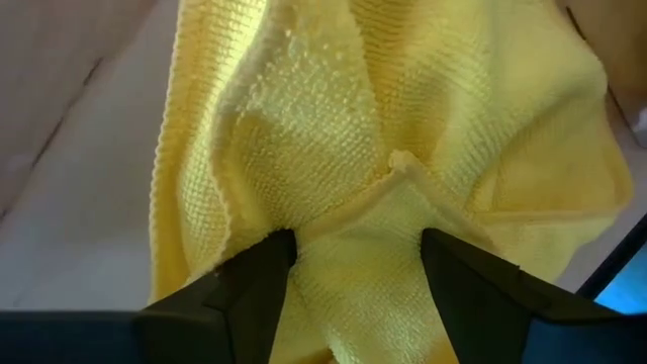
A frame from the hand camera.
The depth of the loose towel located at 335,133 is 3.4 inches.
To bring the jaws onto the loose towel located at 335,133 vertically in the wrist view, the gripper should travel 1.5 inches up.
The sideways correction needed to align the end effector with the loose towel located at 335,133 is 0.3 inches left.
